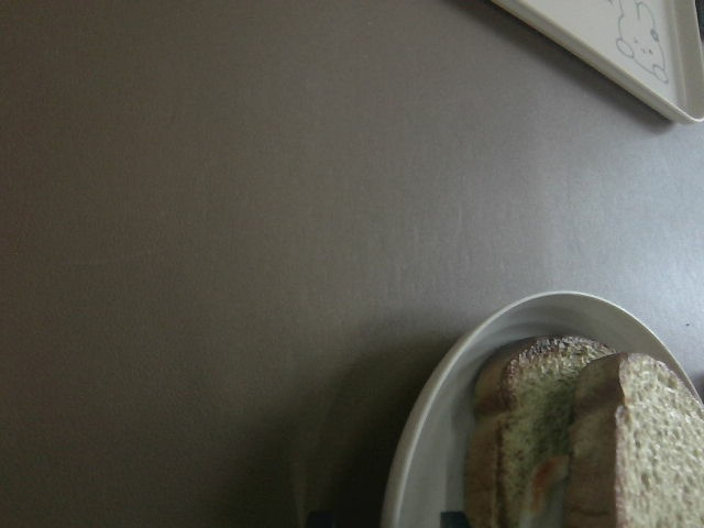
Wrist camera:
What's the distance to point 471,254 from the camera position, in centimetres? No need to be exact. 23 centimetres from the camera.
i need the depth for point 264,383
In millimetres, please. Close to 165 millimetres.
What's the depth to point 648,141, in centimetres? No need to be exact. Roughly 33 centimetres from the viewpoint.
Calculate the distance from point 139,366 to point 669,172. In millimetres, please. Looks like 339 millimetres.
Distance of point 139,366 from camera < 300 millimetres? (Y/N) Y
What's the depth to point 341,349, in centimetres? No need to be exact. Close to 18 centimetres.
